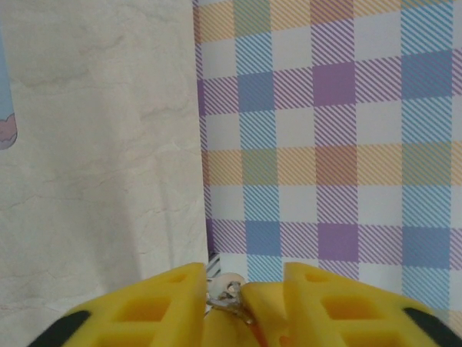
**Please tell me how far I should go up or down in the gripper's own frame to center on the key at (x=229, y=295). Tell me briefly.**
6 mm down.

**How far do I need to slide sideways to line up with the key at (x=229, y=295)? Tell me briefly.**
Estimate: 5 mm left.

